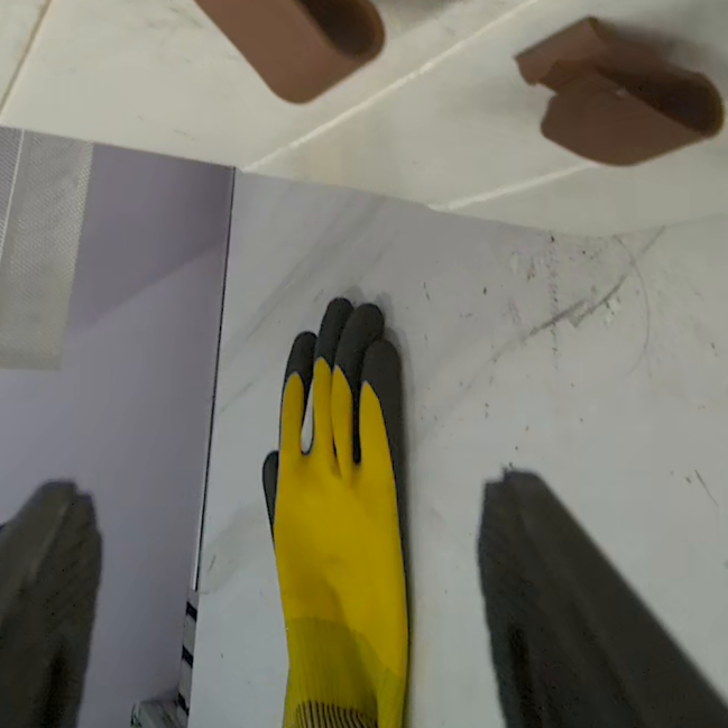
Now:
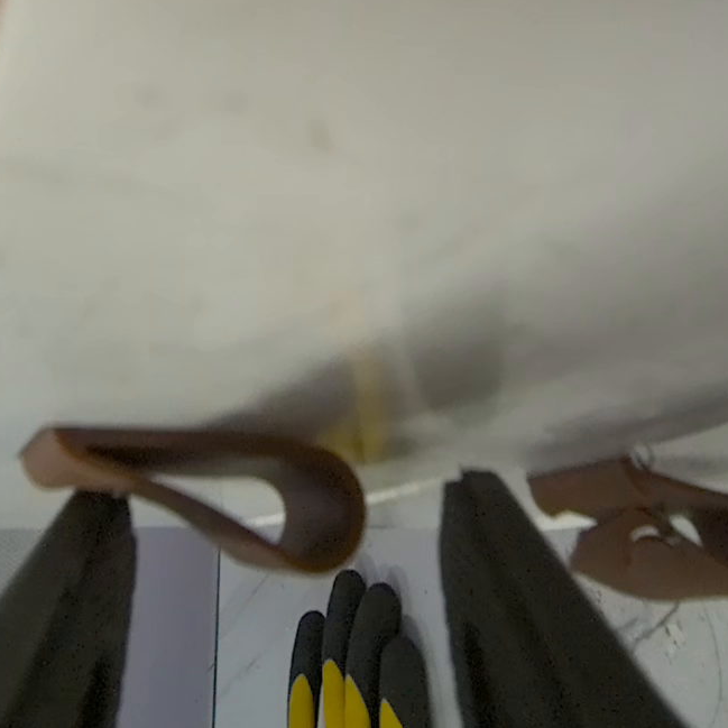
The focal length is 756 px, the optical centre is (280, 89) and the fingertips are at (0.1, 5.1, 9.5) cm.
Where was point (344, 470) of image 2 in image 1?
[374, 17]
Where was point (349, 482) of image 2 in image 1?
[376, 27]
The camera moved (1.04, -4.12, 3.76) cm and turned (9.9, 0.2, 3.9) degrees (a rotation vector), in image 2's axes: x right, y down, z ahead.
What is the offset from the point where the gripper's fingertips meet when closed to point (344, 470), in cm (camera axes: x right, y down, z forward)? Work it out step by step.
In image 1: (374, 17)
Lens distortion: small, but non-square pixels can throw off triangulation
Depth by eye ≈ 9.5 cm
Right of the camera ≈ 0.8 cm
Down from the camera ≈ 4.5 cm
Offset = (right, down, depth) - fingertips = (0.8, 4.5, 9.5) - (0.1, 5.1, 9.5) = (0.7, -0.6, 0.0) cm
Between the fingers? yes
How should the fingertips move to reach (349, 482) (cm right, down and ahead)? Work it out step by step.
In image 1: (376, 27)
Lens distortion: small, but non-square pixels can throw off triangulation
Depth by eye ≈ 9.5 cm
Right of the camera ≈ 0.9 cm
Down from the camera ≈ 4.6 cm
Offset = (right, down, depth) - fingertips = (0.9, 4.6, 9.5) - (0.1, 5.1, 9.5) = (0.8, -0.5, 0.0) cm
Between the fingers? yes
